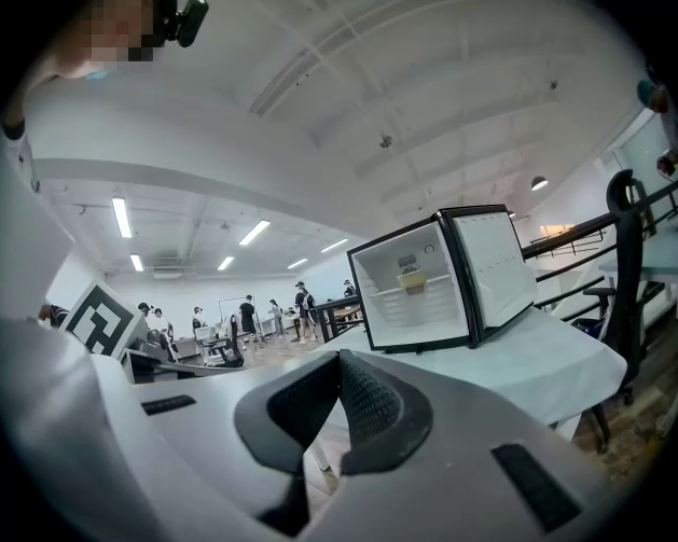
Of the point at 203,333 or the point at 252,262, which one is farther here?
the point at 252,262

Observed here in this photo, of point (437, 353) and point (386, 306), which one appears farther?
point (386, 306)

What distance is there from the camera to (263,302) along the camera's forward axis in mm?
4619

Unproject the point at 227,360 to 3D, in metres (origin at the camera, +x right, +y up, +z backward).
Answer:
(-1.510, -1.218, -1.809)

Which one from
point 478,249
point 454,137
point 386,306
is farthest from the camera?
point 454,137

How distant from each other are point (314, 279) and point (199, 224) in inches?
131.76

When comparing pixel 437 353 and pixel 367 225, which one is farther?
pixel 367 225

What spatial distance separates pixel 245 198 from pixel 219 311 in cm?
403.1

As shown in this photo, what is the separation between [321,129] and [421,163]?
7.025 ft

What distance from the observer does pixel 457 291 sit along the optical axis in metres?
0.473

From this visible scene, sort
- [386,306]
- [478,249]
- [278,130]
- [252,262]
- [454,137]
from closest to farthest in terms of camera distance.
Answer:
[478,249] < [386,306] < [278,130] < [454,137] < [252,262]

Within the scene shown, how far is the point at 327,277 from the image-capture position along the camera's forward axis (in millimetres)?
4895

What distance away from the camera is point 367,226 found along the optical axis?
320.9 centimetres

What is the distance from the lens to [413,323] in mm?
727

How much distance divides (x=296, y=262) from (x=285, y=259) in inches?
15.25

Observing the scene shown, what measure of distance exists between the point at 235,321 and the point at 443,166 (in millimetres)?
4995

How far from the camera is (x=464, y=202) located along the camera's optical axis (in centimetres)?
391.2

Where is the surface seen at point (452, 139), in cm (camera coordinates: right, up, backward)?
(213.4, 249.1, -219.2)

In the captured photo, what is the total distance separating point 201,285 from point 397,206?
19.392 feet

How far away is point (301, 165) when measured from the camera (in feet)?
6.723

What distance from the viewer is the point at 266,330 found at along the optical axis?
14.365ft

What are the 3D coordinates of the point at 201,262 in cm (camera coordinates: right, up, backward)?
(-411.3, 25.2, -402.3)

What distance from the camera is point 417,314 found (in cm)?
71.6
